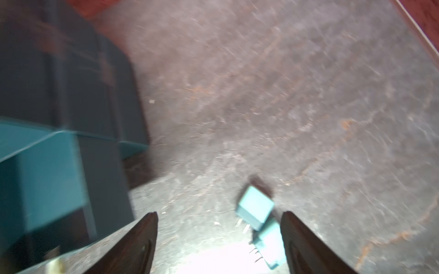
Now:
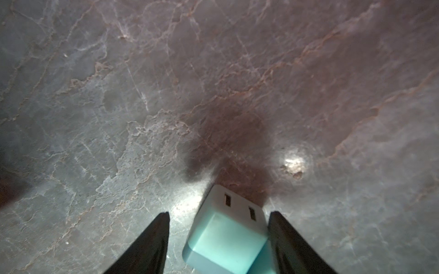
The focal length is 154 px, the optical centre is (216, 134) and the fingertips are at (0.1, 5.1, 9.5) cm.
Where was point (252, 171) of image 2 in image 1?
[267, 180]
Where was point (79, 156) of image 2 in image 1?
[189, 164]
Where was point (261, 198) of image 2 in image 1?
[271, 193]
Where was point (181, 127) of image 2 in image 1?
[238, 156]
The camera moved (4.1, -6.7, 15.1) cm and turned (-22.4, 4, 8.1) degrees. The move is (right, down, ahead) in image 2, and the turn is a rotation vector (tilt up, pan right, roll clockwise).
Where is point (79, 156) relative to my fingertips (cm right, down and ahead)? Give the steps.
In image 1: (189, 164)
Lens distortion: small
Without the rotation = (189, 164) rotated by (22.4, -4, -8.1) degrees = (178, 108)
Disparity in x = 178 - 79 = 99 px
Pixels from centre = 178 - 216 = -38 px
Depth = (focal length * move right - pixels from centre * move ahead) / disparity = (154 * 4.1 - (-38) * 15.1) / 99 = (631.4 - (-573.8)) / 99 = 1205.2 / 99 = 12.2 cm
Right of the camera = (x - centre x) * depth / focal length = (79 - 216) * 12.2 / 154 = -10.9 cm
Down from the camera = (y - centre y) * depth / focal length = (156 - 134) * 12.2 / 154 = 1.7 cm
Offset = (right, down, depth) - fingertips = (-10.9, 1.7, 12.2) - (0.1, 5.1, 9.5) = (-11.0, -3.4, 2.7) cm
Between the fingers? no
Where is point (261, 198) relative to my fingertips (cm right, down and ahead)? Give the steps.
In image 1: (271, 193)
Lens distortion: small
Without the rotation = (271, 193) rotated by (22.4, -4, -8.1) degrees = (259, 123)
Disparity in y = 123 - 198 = -75 px
Pixels from centre = 123 - 134 = -11 px
Depth = (focal length * move down - pixels from centre * move ahead) / disparity = (154 * (-6.7) - (-11) * 15.1) / (-75) = (-1031.8 - (-166.1)) / (-75) = -865.7 / (-75) = 11.5 cm
Right of the camera ~ 3.3 cm
Down from the camera ~ 4.4 cm
Offset = (right, down, depth) - fingertips = (3.3, 4.4, 11.5) - (0.1, 5.1, 9.5) = (3.2, -0.7, 2.0) cm
Between the fingers? no
